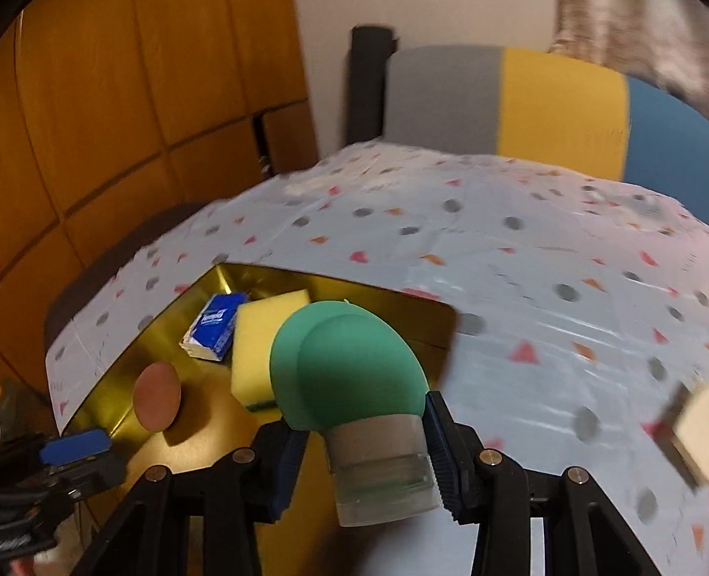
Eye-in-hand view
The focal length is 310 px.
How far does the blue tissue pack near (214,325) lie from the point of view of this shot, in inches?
10.6 inches.
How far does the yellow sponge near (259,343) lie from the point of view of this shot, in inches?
9.4 inches.
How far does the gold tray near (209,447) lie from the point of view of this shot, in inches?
7.9 inches.
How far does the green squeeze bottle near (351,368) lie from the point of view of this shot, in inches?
3.8 inches.
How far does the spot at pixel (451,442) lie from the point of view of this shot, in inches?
3.1 inches.
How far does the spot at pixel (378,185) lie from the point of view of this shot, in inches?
21.3 inches.
